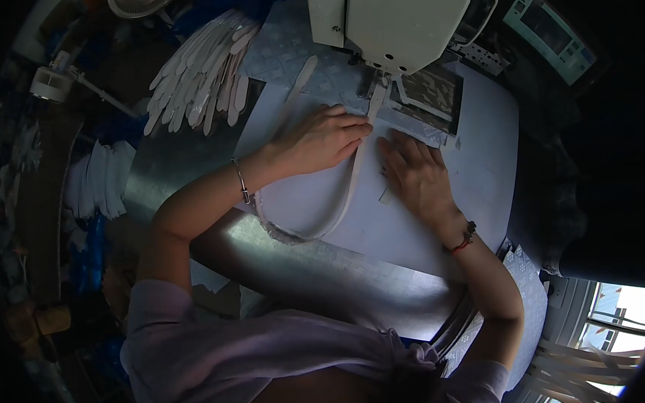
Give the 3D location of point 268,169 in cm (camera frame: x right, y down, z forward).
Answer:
(-7.0, -4.1, 28.7)

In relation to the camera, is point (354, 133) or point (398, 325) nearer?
point (354, 133)

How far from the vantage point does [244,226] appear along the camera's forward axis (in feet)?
1.160

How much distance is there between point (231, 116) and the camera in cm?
35.9

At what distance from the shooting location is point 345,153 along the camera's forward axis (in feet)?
1.066

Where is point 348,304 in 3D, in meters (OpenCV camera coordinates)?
(0.041, 0.169, 0.347)

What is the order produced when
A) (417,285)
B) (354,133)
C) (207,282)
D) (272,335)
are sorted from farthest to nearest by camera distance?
(207,282)
(417,285)
(354,133)
(272,335)

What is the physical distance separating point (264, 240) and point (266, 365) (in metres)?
0.202

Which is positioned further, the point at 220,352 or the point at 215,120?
the point at 215,120

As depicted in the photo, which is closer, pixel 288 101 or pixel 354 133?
pixel 354 133

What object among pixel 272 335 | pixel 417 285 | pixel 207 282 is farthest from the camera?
pixel 207 282

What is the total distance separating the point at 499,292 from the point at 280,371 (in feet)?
0.950

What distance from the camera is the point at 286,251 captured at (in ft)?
1.145

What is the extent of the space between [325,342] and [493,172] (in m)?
0.401

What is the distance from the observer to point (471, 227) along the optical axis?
0.270 m

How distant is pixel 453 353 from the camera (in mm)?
299

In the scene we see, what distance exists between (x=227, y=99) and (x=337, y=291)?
38.5 cm

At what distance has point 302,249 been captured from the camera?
1.134 ft

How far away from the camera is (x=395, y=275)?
339 mm

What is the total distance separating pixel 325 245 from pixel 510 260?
34.7cm

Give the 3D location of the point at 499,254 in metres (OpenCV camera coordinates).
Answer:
(0.328, 0.103, 0.325)

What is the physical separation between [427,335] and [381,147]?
1.126 feet

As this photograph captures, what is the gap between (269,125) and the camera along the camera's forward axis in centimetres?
35.5
